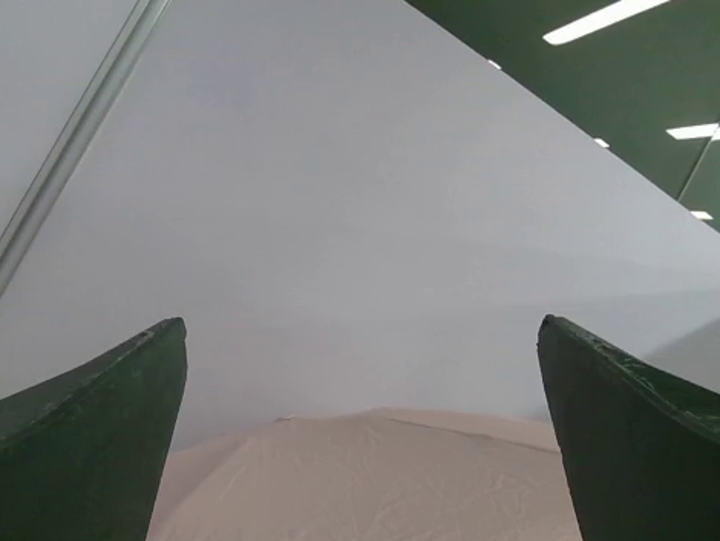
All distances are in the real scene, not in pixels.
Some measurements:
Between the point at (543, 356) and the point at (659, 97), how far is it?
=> 140.3 cm
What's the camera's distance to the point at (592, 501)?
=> 11.7 cm
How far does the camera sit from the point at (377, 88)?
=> 81.1 cm
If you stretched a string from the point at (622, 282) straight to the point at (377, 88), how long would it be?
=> 53.1 cm
